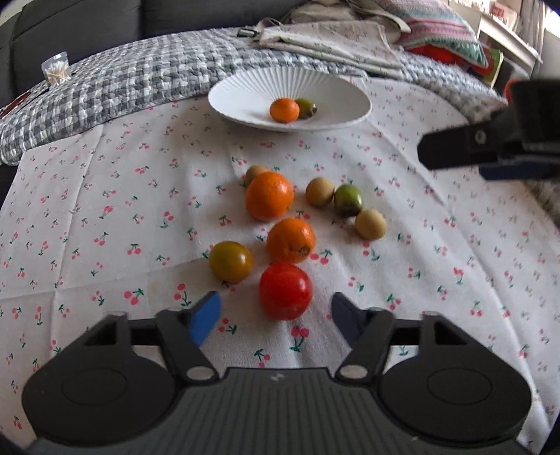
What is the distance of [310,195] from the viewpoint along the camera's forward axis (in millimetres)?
232

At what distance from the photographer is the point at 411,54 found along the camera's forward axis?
1.691 feet

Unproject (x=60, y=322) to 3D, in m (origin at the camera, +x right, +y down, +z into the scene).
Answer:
(-0.185, 0.075, 0.156)

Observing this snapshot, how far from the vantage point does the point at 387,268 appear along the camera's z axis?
0.199m

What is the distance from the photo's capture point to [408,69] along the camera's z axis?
0.451m

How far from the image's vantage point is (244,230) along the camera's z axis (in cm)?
21.8

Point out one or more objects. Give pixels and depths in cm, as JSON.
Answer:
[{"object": "red tomato", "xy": [285, 291], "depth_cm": 14.1}, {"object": "white ribbed bowl", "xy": [245, 88], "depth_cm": 34.6}, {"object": "grey checked quilt", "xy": [140, 81], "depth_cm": 33.8}, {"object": "yellow-green tomato", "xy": [231, 261], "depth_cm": 17.8}, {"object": "green fruit", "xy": [305, 107], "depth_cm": 31.4}, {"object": "cloth", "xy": [105, 210], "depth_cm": 23.1}]

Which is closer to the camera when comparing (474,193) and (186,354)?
(186,354)

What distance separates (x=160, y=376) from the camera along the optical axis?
0.055m

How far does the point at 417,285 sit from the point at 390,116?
292 mm

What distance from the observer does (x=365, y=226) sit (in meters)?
0.208

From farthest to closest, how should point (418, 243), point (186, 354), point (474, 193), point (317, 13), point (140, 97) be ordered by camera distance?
point (317, 13) > point (140, 97) > point (474, 193) > point (418, 243) > point (186, 354)

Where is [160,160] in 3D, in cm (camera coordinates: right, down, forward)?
(-13.7, -8.8, 27.9)

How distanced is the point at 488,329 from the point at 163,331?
0.796 feet

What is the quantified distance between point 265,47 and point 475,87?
61.7cm

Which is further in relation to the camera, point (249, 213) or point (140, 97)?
point (140, 97)

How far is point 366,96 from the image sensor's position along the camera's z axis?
0.309 meters

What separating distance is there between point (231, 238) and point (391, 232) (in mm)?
141
